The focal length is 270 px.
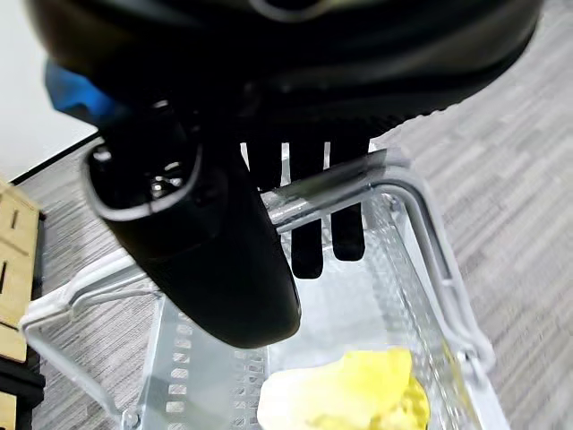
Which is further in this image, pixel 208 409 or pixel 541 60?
pixel 541 60

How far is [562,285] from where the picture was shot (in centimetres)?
57.5

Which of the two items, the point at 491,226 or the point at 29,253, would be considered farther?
the point at 29,253

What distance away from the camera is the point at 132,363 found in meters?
0.81

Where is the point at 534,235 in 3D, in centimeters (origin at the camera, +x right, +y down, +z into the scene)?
(61.1, 2.9, 66.5)

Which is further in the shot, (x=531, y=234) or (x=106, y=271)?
(x=531, y=234)

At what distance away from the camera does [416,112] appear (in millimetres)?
66

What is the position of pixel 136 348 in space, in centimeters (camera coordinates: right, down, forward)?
(-46.5, 38.9, 84.0)

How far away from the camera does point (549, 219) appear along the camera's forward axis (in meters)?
0.68

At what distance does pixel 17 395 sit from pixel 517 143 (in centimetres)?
167.1

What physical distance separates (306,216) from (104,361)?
1.04 m

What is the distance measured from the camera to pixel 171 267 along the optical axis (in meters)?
0.06

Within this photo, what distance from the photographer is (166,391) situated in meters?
0.24

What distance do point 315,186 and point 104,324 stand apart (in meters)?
1.14

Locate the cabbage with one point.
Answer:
(350, 398)

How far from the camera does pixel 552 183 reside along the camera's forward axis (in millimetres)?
740

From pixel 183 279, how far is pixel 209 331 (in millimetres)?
25

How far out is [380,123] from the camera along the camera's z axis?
0.07 meters
